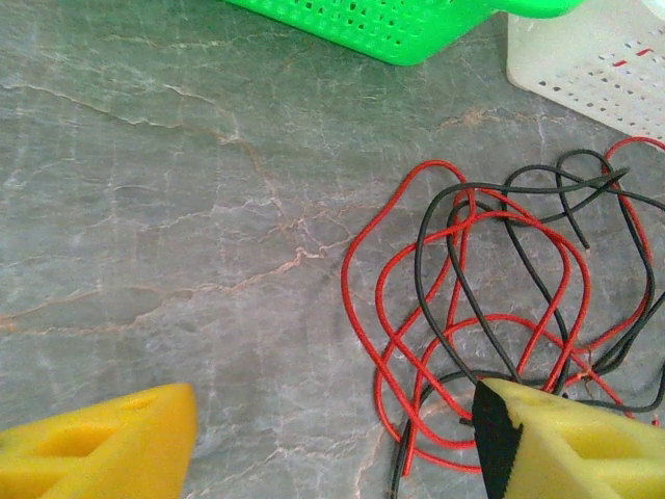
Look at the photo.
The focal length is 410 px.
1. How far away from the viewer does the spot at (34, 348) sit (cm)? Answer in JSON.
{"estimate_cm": 15.5}
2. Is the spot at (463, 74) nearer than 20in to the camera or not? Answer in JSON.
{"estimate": true}
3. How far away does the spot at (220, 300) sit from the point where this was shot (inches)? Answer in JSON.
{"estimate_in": 7.3}
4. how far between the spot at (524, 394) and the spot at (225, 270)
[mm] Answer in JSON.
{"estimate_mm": 139}
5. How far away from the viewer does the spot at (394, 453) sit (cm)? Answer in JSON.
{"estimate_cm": 19.8}
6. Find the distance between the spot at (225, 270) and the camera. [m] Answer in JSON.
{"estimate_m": 0.188}
